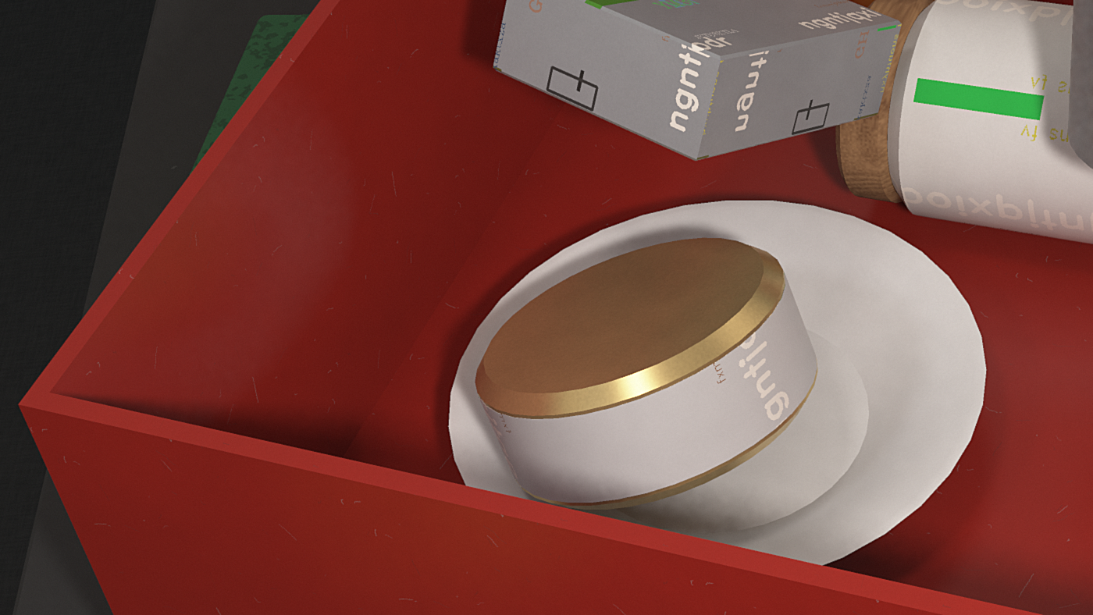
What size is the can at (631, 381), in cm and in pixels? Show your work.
Physical size: about 8.3 cm
Edge pixels: (496, 435), (799, 314)
Apparent size = sqrt((799 - 496)^2 + (435 - 314)^2) = 326 px
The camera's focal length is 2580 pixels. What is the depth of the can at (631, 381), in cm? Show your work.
Depth = focal length * physical size / apparent size = 2580 * 8.3 / 326 = 65.7 cm
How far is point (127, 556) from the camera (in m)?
0.612
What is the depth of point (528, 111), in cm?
79.1
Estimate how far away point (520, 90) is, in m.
0.783
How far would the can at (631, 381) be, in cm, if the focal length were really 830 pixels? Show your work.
Depth = focal length * physical size / apparent size = 830 * 8.3 / 326 = 21.1 cm
